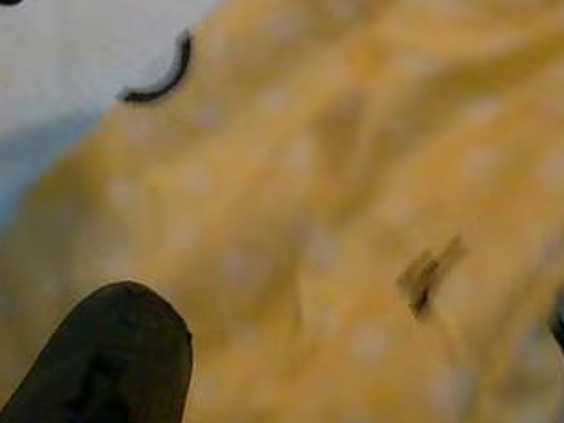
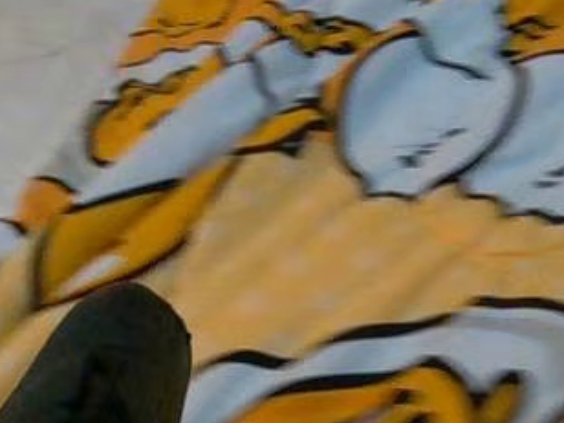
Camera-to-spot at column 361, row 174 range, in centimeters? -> 36.6
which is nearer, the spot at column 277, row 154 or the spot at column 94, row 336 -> spot at column 94, row 336
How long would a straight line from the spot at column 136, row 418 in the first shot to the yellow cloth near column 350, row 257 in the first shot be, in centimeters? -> 16.5
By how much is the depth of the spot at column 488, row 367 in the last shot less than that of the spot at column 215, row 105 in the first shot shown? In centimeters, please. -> 4.2
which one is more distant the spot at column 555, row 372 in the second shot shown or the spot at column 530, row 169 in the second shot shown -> spot at column 530, row 169 in the second shot shown
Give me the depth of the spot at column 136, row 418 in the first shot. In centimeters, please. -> 7.6
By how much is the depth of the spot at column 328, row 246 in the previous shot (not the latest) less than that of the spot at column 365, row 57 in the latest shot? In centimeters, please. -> 18.7
